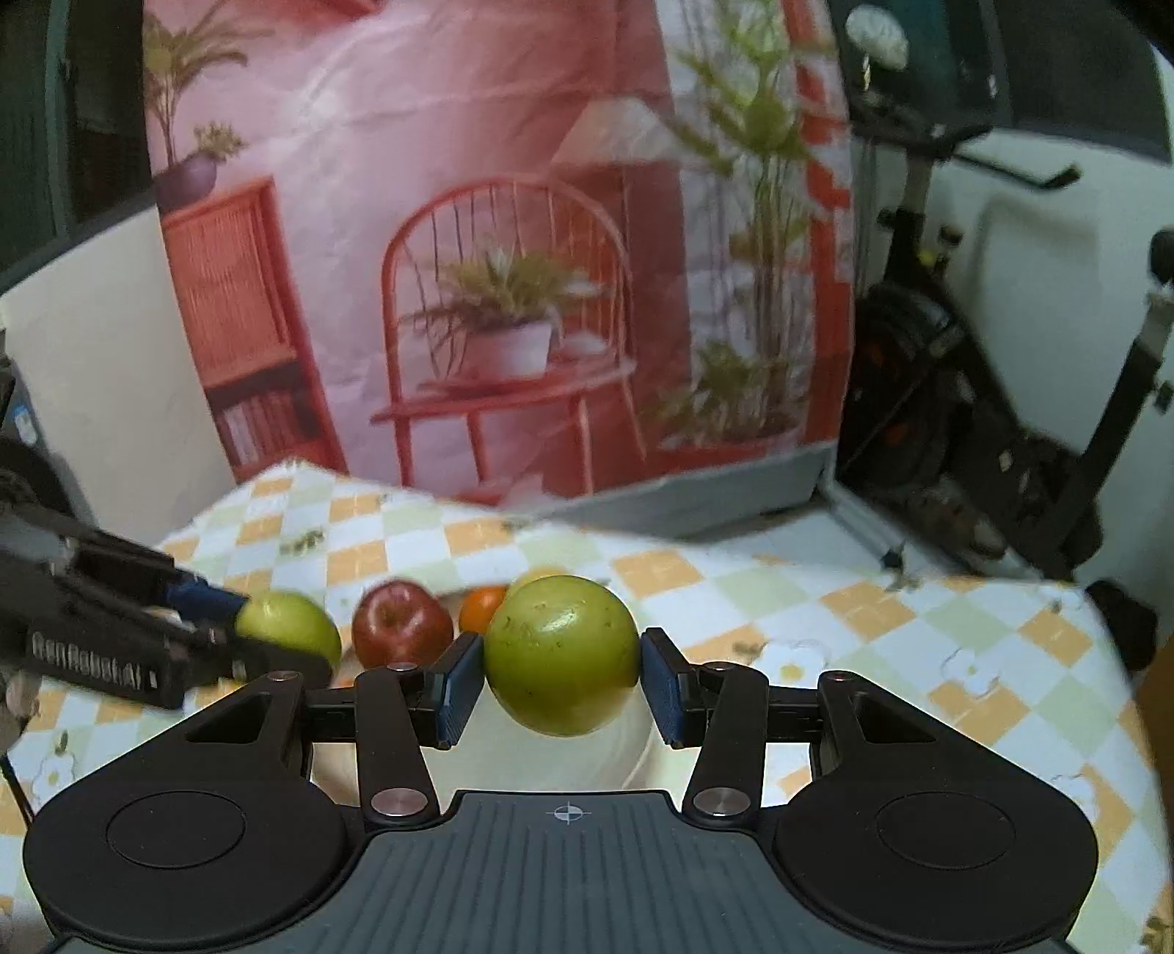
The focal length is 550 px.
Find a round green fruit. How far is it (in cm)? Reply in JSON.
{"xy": [562, 654], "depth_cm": 12.4}
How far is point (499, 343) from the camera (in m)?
0.86
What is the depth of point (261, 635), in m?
0.17
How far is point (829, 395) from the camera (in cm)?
107.0
